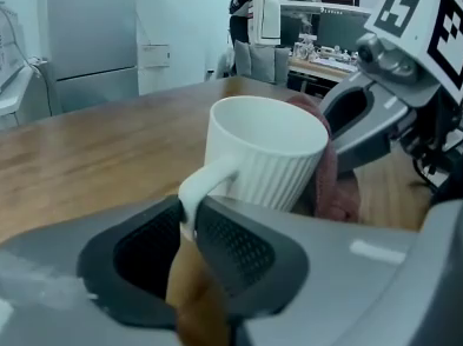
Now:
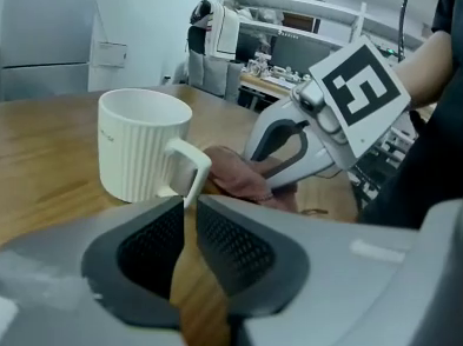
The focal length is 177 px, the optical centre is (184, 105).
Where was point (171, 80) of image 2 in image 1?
[214, 74]
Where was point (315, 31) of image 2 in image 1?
[356, 4]
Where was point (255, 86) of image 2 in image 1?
[303, 70]
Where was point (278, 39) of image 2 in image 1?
[321, 17]
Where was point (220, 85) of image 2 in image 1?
[269, 72]
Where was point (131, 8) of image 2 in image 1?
[168, 8]
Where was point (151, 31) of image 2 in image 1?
[190, 27]
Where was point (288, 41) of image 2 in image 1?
[331, 18]
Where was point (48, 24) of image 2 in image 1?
[94, 34]
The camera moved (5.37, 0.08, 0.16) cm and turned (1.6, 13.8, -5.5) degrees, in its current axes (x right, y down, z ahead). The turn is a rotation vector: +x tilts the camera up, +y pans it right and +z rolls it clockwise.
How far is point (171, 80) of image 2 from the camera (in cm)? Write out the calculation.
Same point in image 1: (214, 74)
Lens distortion: small
Without the rotation = (214, 74) rotated by (-1.6, -13.8, 5.5) degrees = (174, 80)
Shift in x = 174 - 171 = 3 px, too small to triangulate
Depth by eye ~ 231.0 cm
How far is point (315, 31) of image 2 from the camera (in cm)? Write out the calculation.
Same point in image 1: (356, 4)
Lens distortion: too large to triangulate
Depth by eye ~ 301.3 cm
